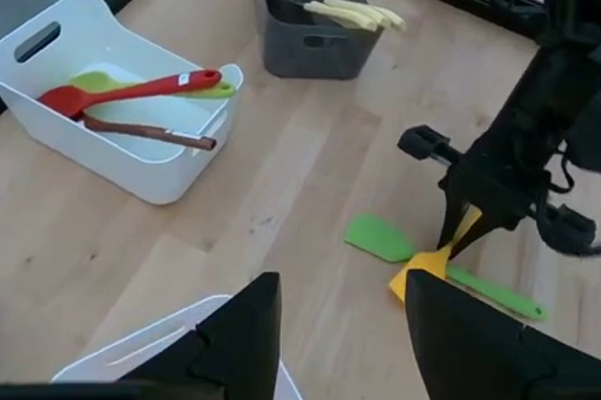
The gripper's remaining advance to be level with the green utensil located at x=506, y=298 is 26.4 centimetres.
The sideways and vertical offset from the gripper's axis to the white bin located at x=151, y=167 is 12.4 centimetres left and 3.2 centimetres down.
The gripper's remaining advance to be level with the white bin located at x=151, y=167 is 23.9 centimetres.
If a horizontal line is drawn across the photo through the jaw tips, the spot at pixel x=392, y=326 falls below it.
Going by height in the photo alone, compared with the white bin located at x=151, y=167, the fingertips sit lower.
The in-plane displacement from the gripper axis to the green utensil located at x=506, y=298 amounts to 18.4 centimetres right and 16.5 centimetres down.
